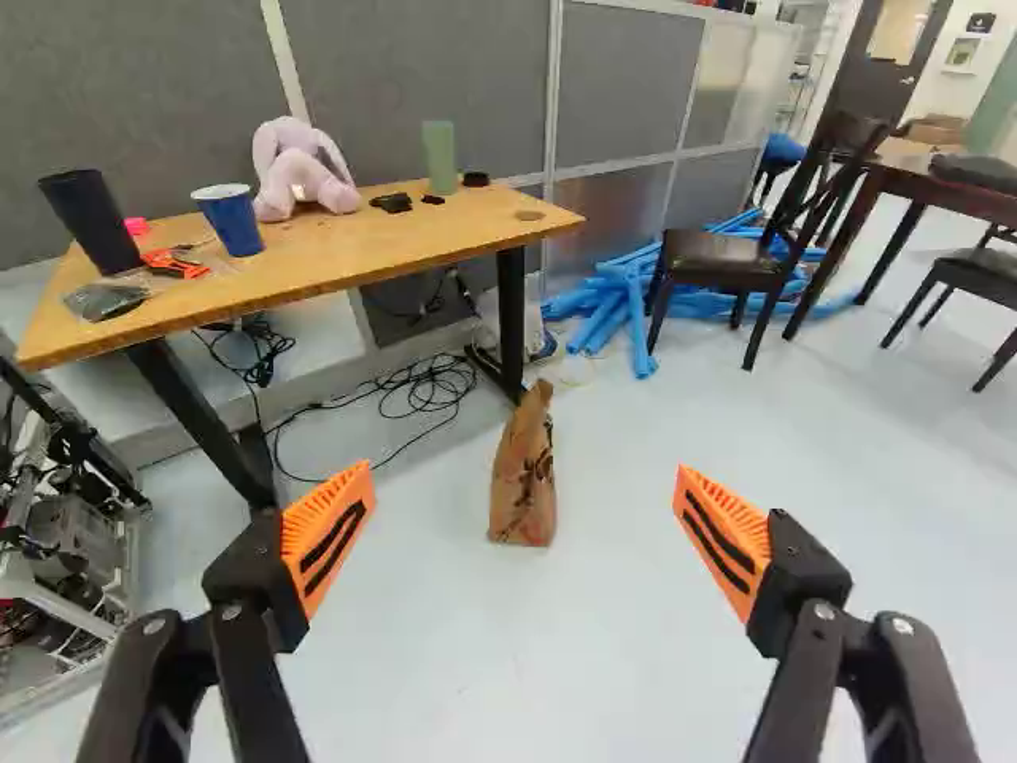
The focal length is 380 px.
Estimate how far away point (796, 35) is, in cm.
193.4
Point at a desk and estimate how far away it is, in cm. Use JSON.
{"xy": [388, 248], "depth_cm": 78.3}
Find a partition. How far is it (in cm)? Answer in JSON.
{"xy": [428, 81], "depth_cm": 111.2}
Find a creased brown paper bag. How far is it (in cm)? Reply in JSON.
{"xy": [525, 474], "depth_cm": 89.8}
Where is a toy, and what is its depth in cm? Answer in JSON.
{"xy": [301, 170], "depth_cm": 89.3}
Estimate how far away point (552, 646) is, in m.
0.861
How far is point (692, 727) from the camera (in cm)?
75.3
